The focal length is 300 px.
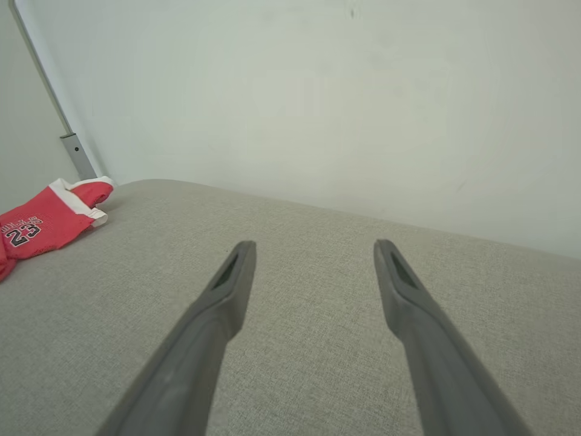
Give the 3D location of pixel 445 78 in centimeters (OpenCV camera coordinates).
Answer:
(20.6, -18.8, 37.5)

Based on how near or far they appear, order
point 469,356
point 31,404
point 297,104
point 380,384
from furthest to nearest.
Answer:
1. point 297,104
2. point 31,404
3. point 380,384
4. point 469,356

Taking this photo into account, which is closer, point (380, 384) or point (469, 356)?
point (469, 356)

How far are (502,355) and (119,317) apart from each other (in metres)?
0.30

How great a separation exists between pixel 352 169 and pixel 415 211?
130 millimetres

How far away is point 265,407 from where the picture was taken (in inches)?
7.29

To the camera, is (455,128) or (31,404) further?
(455,128)

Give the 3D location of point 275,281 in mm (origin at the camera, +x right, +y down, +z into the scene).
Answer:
(-13, 59, 279)

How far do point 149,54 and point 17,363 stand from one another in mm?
617

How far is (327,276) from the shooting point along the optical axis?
277 mm

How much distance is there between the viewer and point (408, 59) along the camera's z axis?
388 millimetres

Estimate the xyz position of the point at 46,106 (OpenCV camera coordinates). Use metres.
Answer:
(-0.674, -0.307, 0.866)

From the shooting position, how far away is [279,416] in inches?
7.07

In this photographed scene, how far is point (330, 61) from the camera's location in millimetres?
450

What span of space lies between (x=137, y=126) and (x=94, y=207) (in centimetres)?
41.8

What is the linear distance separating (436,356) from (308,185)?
0.53 meters

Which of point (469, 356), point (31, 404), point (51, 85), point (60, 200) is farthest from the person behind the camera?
point (51, 85)

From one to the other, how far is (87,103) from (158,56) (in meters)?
0.37

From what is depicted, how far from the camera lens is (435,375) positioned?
0.06m

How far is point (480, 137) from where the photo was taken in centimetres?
38.2

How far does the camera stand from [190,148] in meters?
0.73

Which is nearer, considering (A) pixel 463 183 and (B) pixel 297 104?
(A) pixel 463 183

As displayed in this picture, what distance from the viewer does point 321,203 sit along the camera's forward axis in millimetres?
589
